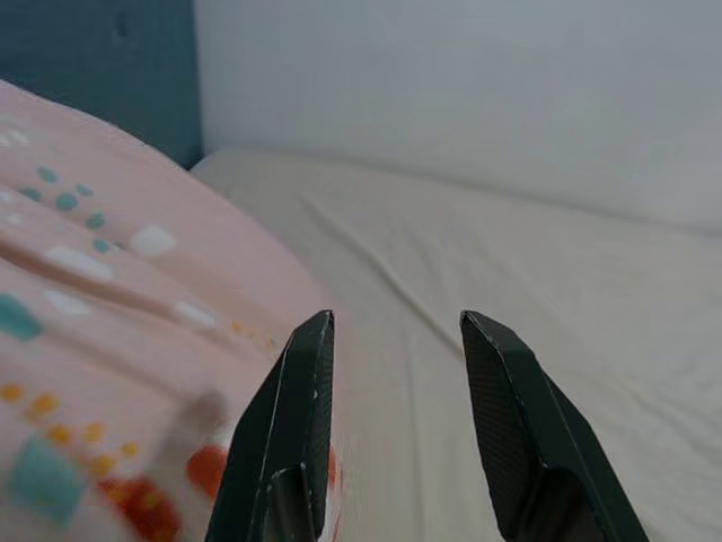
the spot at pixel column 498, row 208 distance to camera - 85.5 centimeters.
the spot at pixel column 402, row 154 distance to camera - 87.7 centimeters.
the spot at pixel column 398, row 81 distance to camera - 80.5 centimeters.
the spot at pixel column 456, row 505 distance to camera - 41.9 centimeters.
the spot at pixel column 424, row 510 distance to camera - 41.1 centimeters.
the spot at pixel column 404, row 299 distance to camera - 62.7 centimeters.
